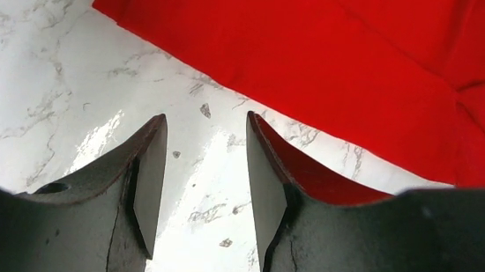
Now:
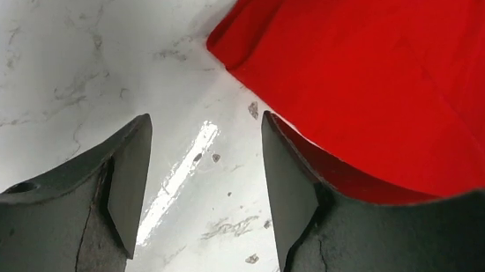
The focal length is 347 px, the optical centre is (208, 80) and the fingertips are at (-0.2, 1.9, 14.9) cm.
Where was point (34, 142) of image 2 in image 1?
[16, 152]
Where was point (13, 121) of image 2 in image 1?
out of view
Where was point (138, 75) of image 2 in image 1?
[96, 90]
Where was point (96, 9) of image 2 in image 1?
[54, 42]
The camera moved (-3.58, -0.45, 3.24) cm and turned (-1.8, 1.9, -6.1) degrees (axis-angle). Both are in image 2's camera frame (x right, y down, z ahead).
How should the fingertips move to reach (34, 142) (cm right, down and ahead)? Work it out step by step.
In image 1: (16, 152)
Lens distortion: small
Without the rotation = (16, 152) rotated by (1.8, -1.9, 6.1) degrees = (-4, 120)
Parallax in x = -4 - 34 = -38 px
Pixels from centre = -4 - 208 = -212 px
Depth = (focal length × move right - pixels from centre × move ahead) / parallax = (347 × (-3.58) - (-212) × 3.24) / (-38) = (-1242.26 - (-686.88)) / (-38) = -555.38 / (-38) = 14.6 cm
Right of the camera = (x - centre x) × depth / focal length = (34 - 208) × 14.6 / 347 = -7.3 cm
Down from the camera = (y - centre y) × depth / focal length = (142 - 80) × 14.6 / 347 = 2.6 cm
From the fingertips = (right, down, depth) - fingertips = (-7.3, 2.6, 14.6) - (-0.2, 1.9, 14.9) = (-7.1, 0.7, -0.3) cm
Between the fingers? no
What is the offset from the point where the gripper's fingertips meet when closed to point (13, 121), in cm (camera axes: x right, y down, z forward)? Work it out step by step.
In image 1: out of view, so can't triangulate
Depth by eye ≈ 13.1 cm
Right of the camera = (x - centre x) × depth / focal length = (13 - 208) × 13.1 / 347 = -7.4 cm
Down from the camera = (y - centre y) × depth / focal length = (121 - 80) × 13.1 / 347 = 1.5 cm
From the fingertips = (right, down, depth) - fingertips = (-7.4, 1.5, 13.1) - (-0.2, 1.9, 14.9) = (-7.2, -0.4, -1.8) cm
Between the fingers? no
